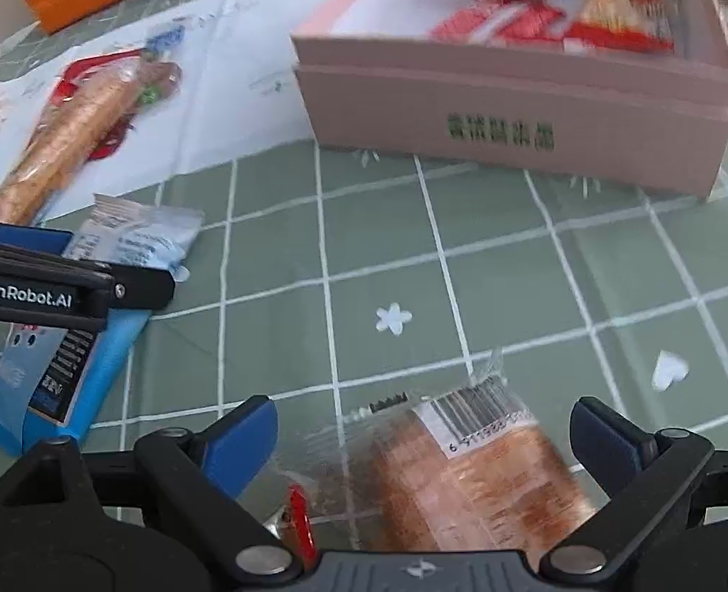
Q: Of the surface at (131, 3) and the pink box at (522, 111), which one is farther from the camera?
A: surface at (131, 3)
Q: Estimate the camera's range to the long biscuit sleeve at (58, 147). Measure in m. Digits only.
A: 0.300
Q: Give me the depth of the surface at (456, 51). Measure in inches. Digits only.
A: 7.8
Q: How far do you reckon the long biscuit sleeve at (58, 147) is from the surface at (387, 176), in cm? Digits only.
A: 22.3
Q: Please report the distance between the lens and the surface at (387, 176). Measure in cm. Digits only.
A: 25.4
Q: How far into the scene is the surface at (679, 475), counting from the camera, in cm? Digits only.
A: 6.9
